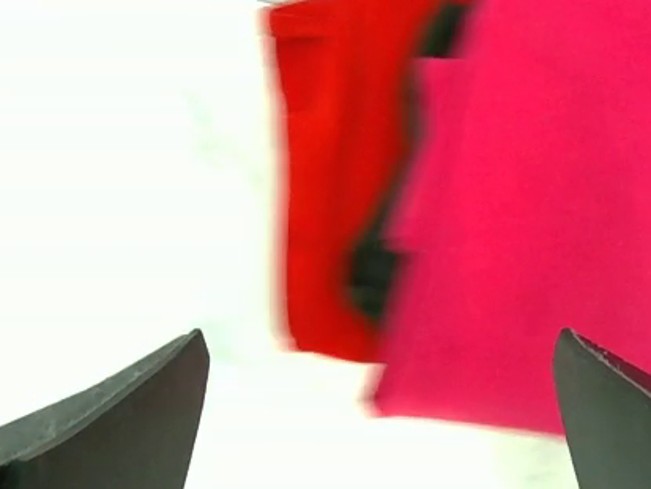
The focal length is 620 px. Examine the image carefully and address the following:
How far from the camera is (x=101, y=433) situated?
3.87 inches

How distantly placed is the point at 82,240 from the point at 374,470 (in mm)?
210

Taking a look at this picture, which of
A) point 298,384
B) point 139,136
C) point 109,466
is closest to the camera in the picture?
point 109,466

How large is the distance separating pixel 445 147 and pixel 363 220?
0.188 feet

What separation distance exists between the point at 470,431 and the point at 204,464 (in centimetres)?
15.5

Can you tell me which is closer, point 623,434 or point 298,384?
point 623,434

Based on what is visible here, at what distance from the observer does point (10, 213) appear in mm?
357

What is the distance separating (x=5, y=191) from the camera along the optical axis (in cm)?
36.0

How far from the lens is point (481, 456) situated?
1.176 ft

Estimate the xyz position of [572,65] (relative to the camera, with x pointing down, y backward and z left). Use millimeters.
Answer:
(-85, -285, -118)

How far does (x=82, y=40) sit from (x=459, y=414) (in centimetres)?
31.3

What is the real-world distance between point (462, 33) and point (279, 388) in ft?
0.709

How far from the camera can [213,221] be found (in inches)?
14.72

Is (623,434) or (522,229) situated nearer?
(623,434)

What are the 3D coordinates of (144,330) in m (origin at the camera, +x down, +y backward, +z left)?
(0.048, -0.350, 0.100)

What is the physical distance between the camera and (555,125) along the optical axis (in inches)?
11.08

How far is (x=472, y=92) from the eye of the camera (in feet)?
0.929

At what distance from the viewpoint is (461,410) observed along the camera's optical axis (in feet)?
0.909

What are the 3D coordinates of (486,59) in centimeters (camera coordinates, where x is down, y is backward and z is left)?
(-8.7, -28.6, -7.6)

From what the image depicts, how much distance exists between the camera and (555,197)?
27.8 centimetres

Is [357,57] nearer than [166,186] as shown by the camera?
Yes

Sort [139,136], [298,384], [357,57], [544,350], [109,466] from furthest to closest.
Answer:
[139,136] → [298,384] → [357,57] → [544,350] → [109,466]

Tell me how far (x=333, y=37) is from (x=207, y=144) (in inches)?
4.13
